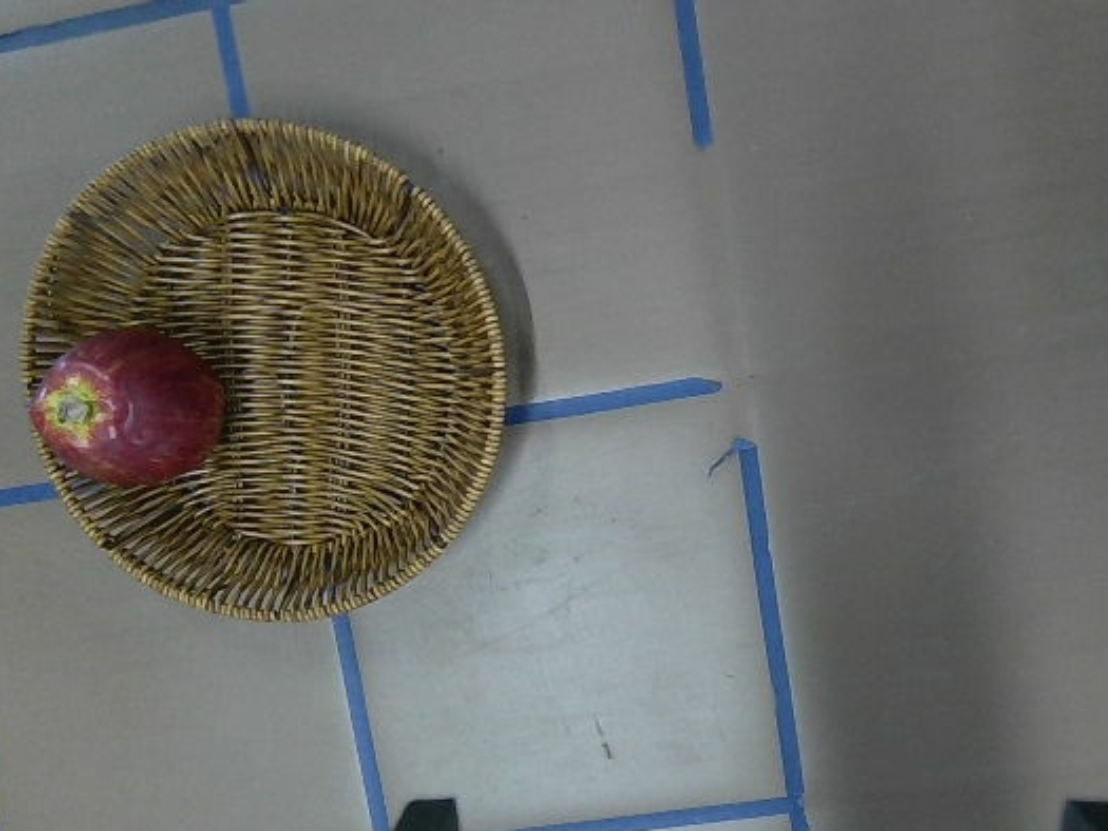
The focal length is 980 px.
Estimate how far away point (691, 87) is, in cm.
49.7
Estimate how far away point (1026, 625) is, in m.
0.521
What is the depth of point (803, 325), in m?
0.508
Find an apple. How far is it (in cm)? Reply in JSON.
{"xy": [129, 406], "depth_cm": 45.6}
